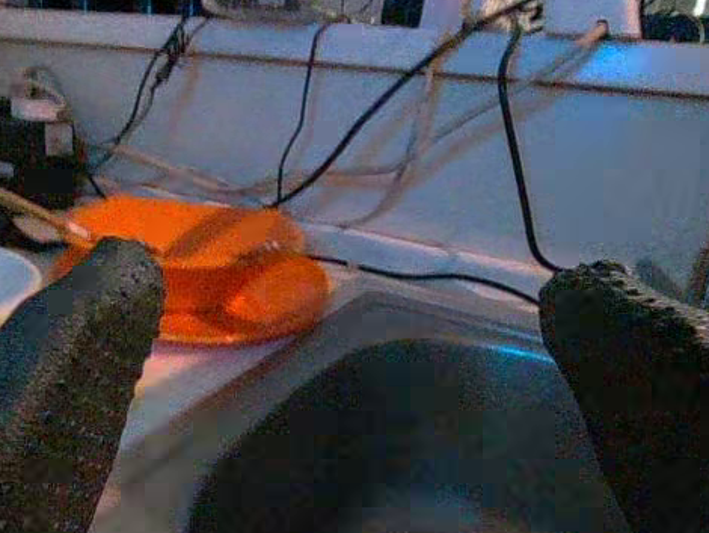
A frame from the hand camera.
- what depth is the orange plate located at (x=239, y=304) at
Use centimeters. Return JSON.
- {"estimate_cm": 45.7}
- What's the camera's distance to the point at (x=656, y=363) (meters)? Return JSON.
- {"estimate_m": 0.078}
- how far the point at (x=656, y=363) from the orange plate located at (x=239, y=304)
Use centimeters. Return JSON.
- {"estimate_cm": 40.0}
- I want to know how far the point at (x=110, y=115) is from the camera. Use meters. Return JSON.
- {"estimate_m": 0.684}
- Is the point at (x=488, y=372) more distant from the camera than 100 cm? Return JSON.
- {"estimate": false}
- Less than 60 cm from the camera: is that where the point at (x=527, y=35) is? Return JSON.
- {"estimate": true}
